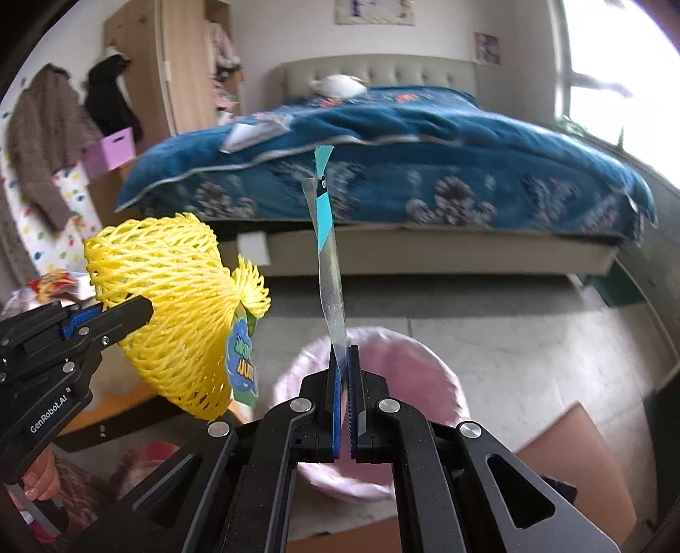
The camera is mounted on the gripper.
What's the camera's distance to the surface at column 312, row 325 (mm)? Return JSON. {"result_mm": 794}
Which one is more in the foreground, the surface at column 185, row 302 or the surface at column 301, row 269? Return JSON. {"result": "surface at column 185, row 302"}
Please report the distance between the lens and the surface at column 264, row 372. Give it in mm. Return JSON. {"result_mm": 675}
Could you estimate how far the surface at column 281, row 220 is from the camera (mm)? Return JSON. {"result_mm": 620}
